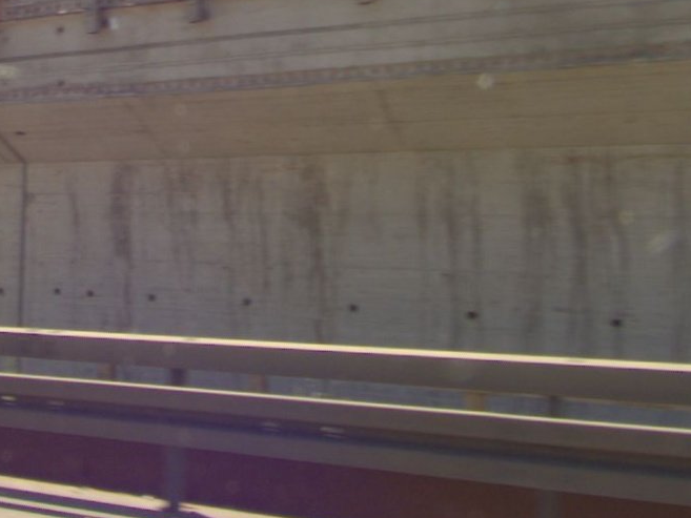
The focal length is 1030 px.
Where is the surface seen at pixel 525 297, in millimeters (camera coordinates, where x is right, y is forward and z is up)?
(1544, 9949, -334)

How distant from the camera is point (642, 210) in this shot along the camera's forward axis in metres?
9.65

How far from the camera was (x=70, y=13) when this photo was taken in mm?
9936

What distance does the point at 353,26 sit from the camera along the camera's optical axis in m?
9.22

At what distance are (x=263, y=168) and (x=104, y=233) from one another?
1991 millimetres

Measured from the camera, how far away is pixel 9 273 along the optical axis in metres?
11.6

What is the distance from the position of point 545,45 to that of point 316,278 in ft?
10.2

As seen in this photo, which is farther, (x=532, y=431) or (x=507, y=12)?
(x=532, y=431)

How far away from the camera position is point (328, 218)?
411 inches

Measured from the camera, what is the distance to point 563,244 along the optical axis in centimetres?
985

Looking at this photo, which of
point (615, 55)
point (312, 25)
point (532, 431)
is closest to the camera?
point (615, 55)

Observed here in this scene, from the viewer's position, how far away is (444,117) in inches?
378

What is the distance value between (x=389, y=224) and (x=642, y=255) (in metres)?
2.16

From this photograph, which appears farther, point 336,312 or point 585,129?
point 336,312

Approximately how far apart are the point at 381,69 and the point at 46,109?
3499mm

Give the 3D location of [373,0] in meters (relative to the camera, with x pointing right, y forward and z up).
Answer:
(0.21, 8.99, 2.10)

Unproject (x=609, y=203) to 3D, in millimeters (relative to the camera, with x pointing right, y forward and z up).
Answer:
(2191, 9708, 468)

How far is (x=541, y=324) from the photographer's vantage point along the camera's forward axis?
992 cm

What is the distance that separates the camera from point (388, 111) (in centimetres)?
959

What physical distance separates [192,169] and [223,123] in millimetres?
897

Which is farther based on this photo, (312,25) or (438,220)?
(438,220)

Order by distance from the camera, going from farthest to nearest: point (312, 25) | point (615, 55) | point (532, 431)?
point (532, 431) > point (312, 25) > point (615, 55)

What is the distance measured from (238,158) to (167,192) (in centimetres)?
88
